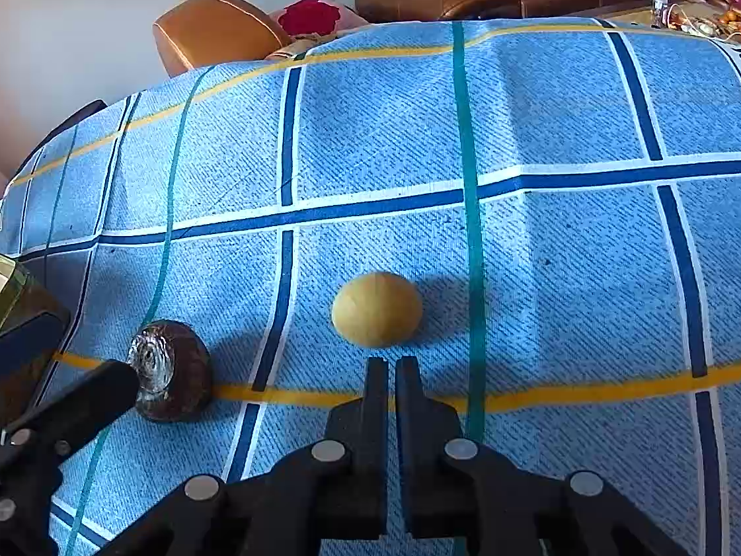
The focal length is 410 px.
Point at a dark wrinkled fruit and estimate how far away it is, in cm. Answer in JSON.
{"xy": [168, 356], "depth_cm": 12.8}
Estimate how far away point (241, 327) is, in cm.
16.1
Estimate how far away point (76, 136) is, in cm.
25.6
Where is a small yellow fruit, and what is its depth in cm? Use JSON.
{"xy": [378, 309], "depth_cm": 12.5}
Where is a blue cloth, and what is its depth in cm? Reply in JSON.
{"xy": [668, 350], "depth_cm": 10.3}
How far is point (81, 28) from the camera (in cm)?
147.8
